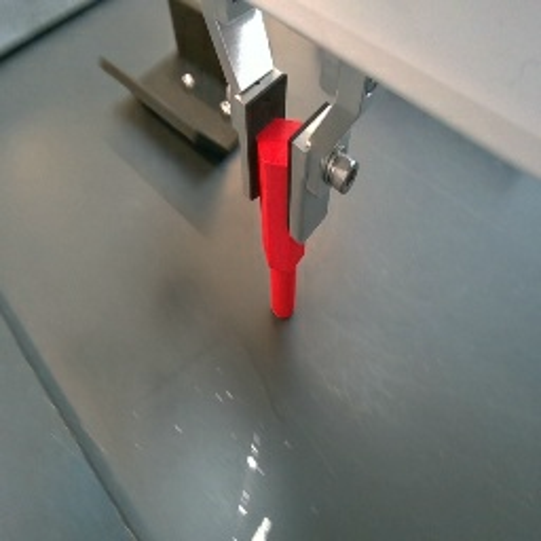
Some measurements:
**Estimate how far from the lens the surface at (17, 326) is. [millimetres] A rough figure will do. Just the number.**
212

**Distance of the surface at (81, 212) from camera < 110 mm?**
no

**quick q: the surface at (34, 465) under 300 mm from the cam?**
yes

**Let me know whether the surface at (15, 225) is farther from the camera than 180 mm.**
yes

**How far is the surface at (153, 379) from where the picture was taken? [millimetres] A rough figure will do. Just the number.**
194

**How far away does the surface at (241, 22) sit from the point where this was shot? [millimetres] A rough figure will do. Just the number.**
118

